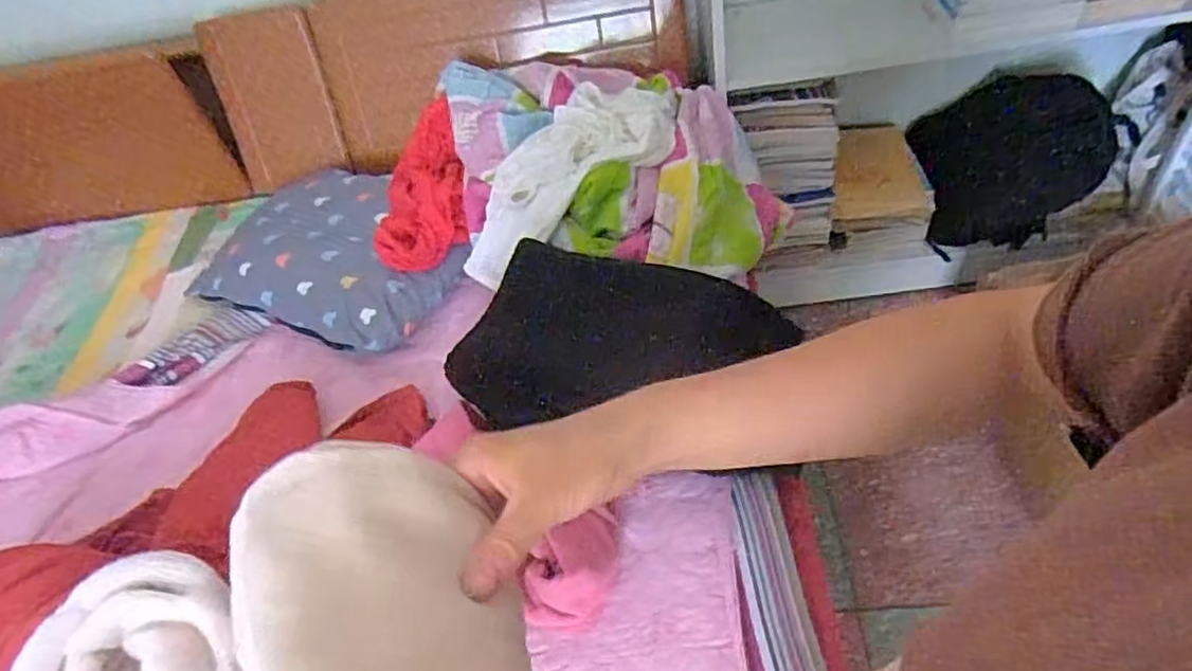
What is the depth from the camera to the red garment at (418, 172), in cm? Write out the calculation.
Edges: (425, 107), (437, 266)
True size parallel to the image plane ≈ 29.7 cm
Size in the image = √((437 − 425)² + (266 − 107)²) = 159 px
Focal length ≈ 700 px
Depth = focal length × true size ÷ size in the image = 700 × 29.7 ÷ 159 = 130.8 cm
